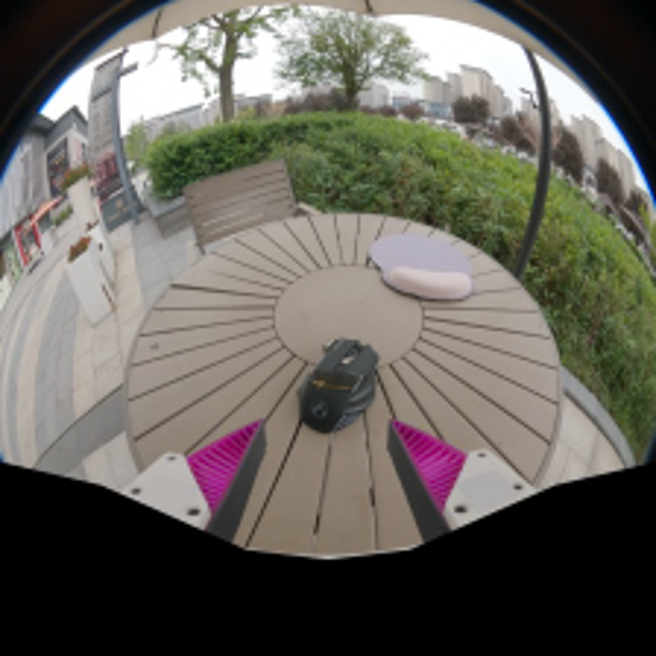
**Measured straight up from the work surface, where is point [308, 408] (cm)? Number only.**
2.0

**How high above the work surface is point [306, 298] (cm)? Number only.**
0.0

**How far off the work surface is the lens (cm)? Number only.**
28.7

